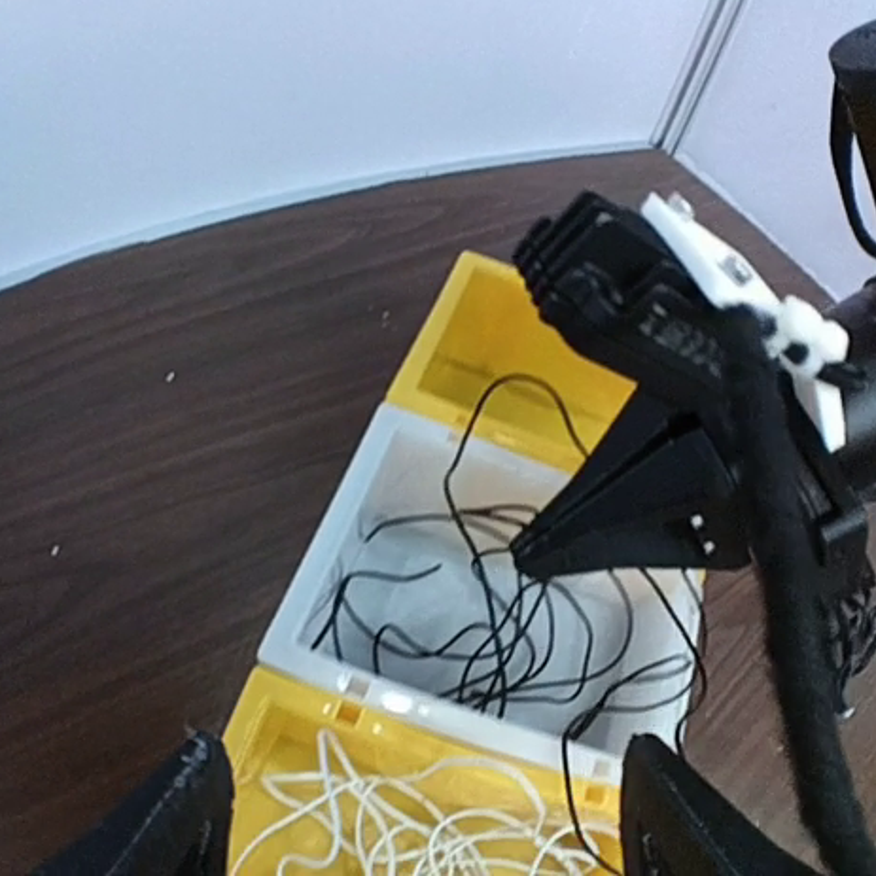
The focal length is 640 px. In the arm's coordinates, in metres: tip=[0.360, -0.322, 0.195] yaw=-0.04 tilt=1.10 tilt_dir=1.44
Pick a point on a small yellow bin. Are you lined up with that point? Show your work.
Small yellow bin: at (485, 332)
Going straight down, the gripper lands at: (352, 827)
Error right in the image ≈ 0.058 m
Error up in the image ≈ 0.260 m
Image right, in the arm's axes = (cos(yaw), sin(yaw)) = (cos(-0.04), sin(-0.04)) = (0.999, -0.040)
Image up, in the arm's axes = (-sin(yaw), cos(yaw)) = (0.040, 0.999)
Move = error right * image right + error up * image up = 0.058 * (0.999, -0.040) + 0.260 * (0.040, 0.999) = (0.068, 0.257) m
New position = tip + move = (0.360, -0.322) + (0.068, 0.257) = (0.428, -0.065) m
Distance to move = sqrt(0.068^2 + 0.257^2) = 0.266 m
Lined up (within 0.02 m)? 0.266 >= 0.02, so no
